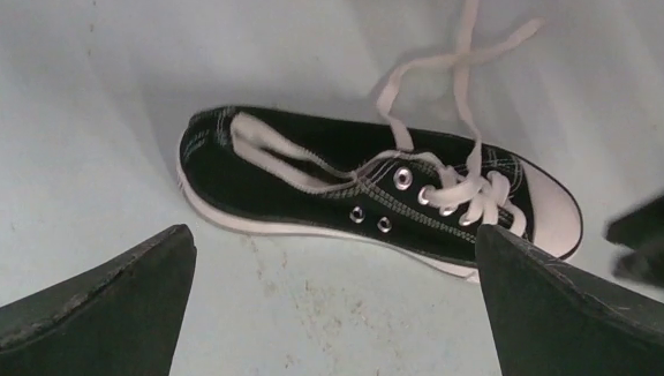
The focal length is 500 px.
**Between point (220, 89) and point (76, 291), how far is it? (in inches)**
7.9 in

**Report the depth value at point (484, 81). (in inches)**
14.5 in

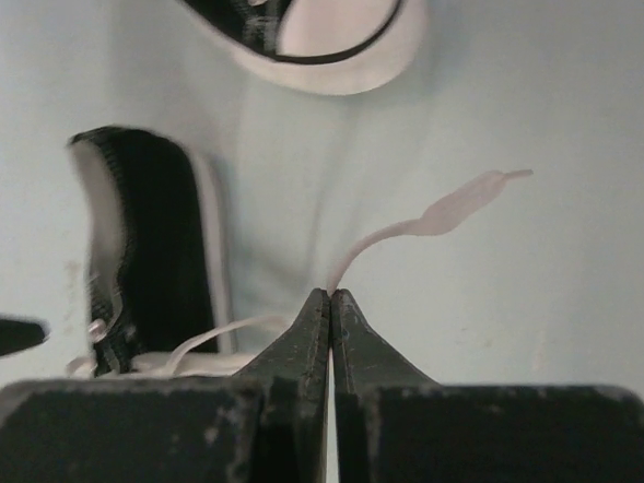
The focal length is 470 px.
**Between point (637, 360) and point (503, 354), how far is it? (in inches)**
2.3 in

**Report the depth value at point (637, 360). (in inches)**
8.1 in

